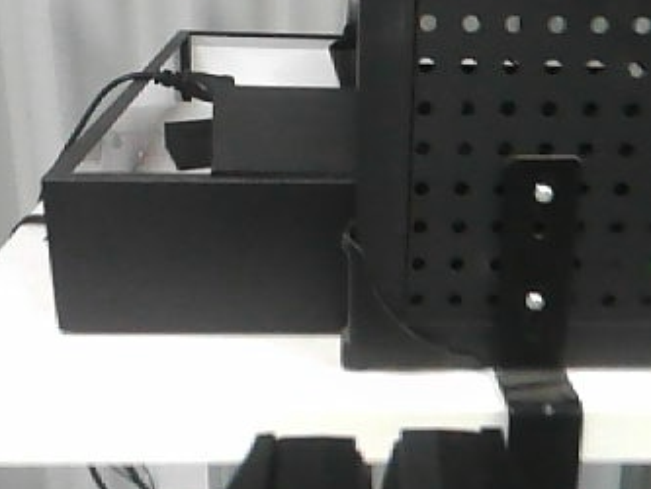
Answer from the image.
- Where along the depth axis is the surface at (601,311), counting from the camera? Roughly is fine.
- 393mm
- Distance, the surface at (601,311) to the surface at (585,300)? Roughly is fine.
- 9mm
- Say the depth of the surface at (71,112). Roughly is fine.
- 1108mm
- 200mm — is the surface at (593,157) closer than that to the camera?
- No
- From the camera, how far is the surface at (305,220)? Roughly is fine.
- 414mm
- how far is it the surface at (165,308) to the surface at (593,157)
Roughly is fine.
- 195mm
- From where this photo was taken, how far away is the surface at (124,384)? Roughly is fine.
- 403mm
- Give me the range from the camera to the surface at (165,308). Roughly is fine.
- 430mm
